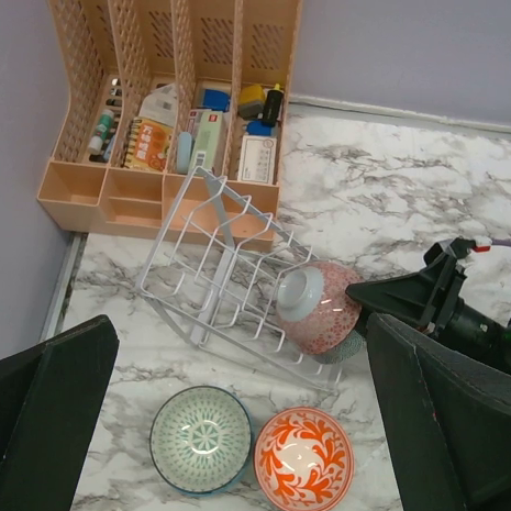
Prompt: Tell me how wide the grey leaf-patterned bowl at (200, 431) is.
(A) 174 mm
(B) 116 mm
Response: B

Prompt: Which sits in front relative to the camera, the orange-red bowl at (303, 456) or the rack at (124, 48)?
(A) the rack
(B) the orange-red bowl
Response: B

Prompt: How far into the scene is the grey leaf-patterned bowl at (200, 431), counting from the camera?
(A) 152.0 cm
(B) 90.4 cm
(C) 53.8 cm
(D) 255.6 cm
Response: C

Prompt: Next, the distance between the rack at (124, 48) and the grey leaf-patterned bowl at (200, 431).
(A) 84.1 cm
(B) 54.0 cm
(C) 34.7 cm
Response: B

